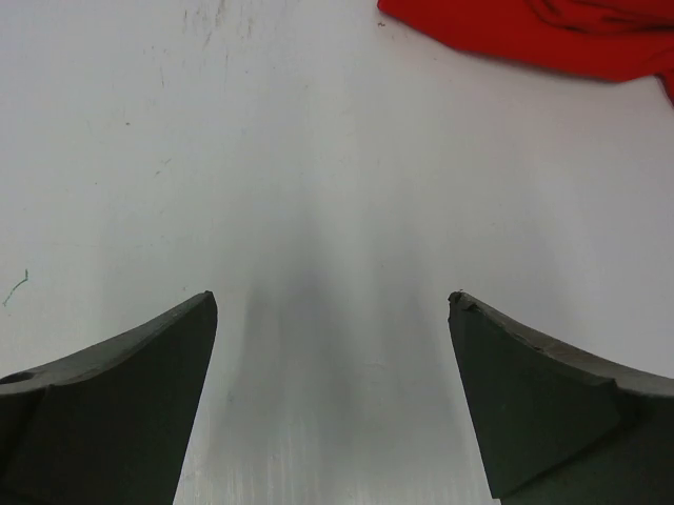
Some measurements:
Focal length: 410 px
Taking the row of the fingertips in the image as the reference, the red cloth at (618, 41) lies above it.
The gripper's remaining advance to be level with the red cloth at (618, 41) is 0.15 metres.
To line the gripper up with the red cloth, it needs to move 0.16 metres to the right.
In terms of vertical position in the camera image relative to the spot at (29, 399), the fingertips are further up.
